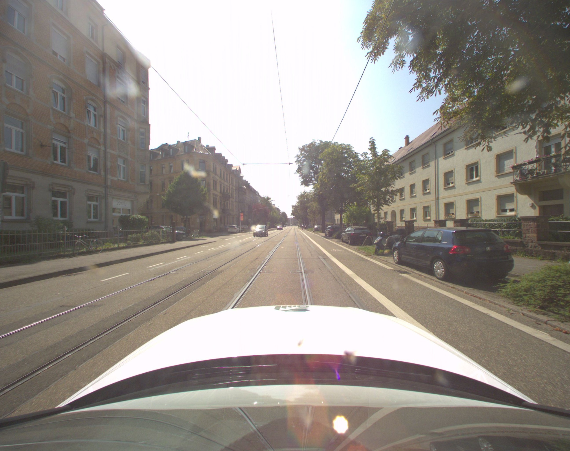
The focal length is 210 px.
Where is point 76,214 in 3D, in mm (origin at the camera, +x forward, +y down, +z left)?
(16453, -758, 16416)

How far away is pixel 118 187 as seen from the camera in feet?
66.3

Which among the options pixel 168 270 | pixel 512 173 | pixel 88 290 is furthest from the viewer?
pixel 512 173

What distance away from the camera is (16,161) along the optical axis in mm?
12966

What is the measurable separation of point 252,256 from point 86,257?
7.90m

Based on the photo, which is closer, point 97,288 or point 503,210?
point 97,288

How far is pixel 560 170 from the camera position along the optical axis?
11693 millimetres

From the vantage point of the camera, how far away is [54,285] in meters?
6.05

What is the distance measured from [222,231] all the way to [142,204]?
2624 centimetres

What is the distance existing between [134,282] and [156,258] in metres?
5.51

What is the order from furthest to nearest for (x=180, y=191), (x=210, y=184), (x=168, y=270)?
(x=210, y=184) > (x=180, y=191) > (x=168, y=270)

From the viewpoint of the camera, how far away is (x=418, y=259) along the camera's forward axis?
717 centimetres

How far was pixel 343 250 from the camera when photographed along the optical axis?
1352 centimetres

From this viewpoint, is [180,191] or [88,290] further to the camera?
[180,191]

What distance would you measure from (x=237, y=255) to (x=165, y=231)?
33.6ft

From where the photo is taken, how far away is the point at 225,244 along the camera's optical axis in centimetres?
1739

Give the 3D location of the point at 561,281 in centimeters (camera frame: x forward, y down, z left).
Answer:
(386, 103, -494)

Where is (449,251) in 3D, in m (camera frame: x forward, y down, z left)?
(5.86, 0.73, -4.41)

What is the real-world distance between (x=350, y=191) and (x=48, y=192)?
2374 cm

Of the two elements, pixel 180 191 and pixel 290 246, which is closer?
pixel 290 246

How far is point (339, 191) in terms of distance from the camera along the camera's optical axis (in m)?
21.8

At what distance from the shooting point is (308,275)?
21.5 ft

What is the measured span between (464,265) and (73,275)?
40.2ft
